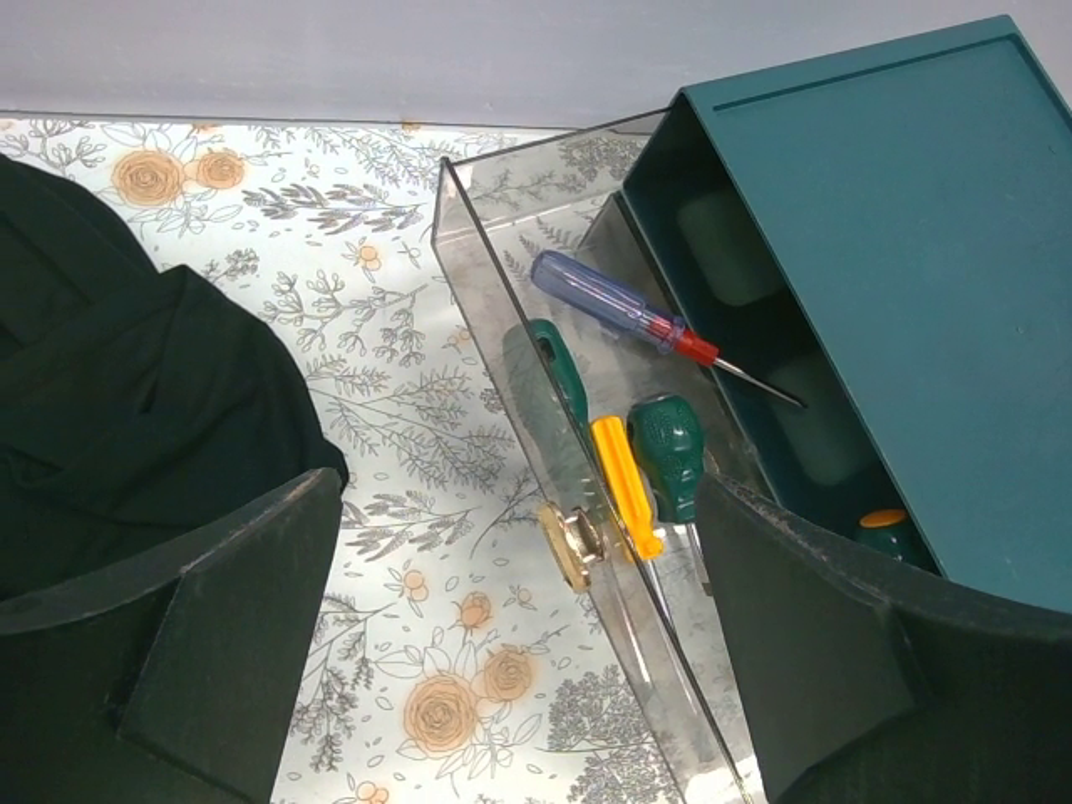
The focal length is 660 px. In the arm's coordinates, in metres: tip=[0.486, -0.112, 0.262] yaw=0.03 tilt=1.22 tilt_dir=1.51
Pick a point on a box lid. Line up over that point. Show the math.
Box lid: pixel (898, 168)
Going straight down, the gripper lands at: (412, 574)
Offset right in the image: about 0.206 m
Offset up in the image: about 0.185 m
Image right, in the arm's axes = (cos(yaw), sin(yaw)) = (cos(0.03), sin(0.03)) = (1.000, 0.030)
Image up, in the arm's axes = (-sin(yaw), cos(yaw)) = (-0.030, 1.000)
Move = offset right * image right + offset up * image up = 0.206 * (1.000, 0.030) + 0.185 * (-0.030, 1.000) = (0.200, 0.191) m
Goal = tip + move = (0.486, -0.112) + (0.200, 0.191) = (0.686, 0.079) m
Distance to move = sqrt(0.200^2 + 0.191^2) = 0.277 m
Lined up before moving (within 0.02 m)? 0.277 >= 0.02, so no
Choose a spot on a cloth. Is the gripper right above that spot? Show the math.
Cloth: pixel (158, 406)
Going straight down, the gripper lands at: (412, 574)
Offset right in the image: about -0.134 m
Offset up in the image: about 0.073 m
Image right, in the arm's axes = (cos(yaw), sin(yaw)) = (cos(0.03), sin(0.03)) = (1.000, 0.030)
Image up, in the arm's axes = (-sin(yaw), cos(yaw)) = (-0.030, 1.000)
Move = offset right * image right + offset up * image up = -0.134 * (1.000, 0.030) + 0.073 * (-0.030, 1.000) = (-0.136, 0.069) m
Goal = tip + move = (0.486, -0.112) + (-0.136, 0.069) = (0.350, -0.043) m
Distance to move = sqrt((-0.136)^2 + 0.069^2) = 0.153 m
Lined up (within 0.02 m)? 0.153 >= 0.02, so no
